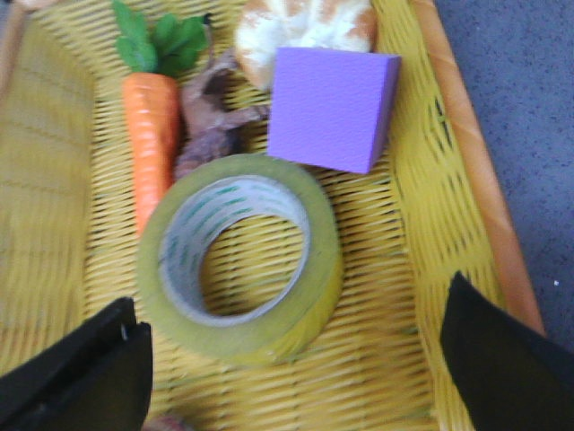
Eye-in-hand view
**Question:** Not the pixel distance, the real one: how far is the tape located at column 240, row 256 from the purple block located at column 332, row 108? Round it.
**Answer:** 11 centimetres.

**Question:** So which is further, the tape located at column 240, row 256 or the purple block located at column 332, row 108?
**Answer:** The tape.

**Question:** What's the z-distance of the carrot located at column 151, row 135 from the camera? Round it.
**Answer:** 30 centimetres.

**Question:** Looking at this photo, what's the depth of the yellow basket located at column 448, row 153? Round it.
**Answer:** 22 centimetres.

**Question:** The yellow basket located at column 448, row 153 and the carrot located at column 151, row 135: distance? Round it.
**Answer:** 19 centimetres.

